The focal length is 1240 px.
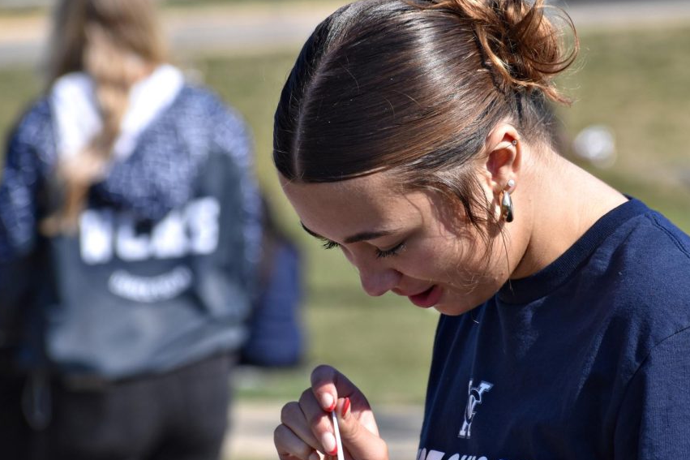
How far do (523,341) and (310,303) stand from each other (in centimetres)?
845

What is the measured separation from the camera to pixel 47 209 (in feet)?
11.2

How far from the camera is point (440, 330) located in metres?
1.94

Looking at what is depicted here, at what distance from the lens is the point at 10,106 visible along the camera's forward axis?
17800 millimetres

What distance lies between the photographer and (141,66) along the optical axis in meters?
3.61

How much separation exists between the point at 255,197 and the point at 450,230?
87.5 inches

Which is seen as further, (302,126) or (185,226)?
(185,226)

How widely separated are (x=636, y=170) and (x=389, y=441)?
9.27 meters

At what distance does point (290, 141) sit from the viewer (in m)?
1.61

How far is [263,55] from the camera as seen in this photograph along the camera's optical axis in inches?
720

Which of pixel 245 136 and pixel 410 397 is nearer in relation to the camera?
pixel 245 136

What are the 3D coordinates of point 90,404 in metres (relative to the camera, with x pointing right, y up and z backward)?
(-0.69, -0.47, -3.40)

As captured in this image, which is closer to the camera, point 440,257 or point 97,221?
point 440,257

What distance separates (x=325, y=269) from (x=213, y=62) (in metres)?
7.46

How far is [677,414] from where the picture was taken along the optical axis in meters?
1.36

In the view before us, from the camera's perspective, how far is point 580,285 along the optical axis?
1550 millimetres

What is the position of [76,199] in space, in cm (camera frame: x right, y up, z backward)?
(-72, 8, -339)

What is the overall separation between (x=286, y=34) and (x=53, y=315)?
646 inches

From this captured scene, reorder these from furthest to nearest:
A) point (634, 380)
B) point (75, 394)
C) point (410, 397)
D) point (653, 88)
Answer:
point (653, 88)
point (410, 397)
point (75, 394)
point (634, 380)

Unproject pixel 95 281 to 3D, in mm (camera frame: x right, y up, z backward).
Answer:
(-679, -139, -3412)

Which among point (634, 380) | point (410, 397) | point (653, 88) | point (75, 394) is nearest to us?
point (634, 380)

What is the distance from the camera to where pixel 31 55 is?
1968 centimetres

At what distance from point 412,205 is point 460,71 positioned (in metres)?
0.18
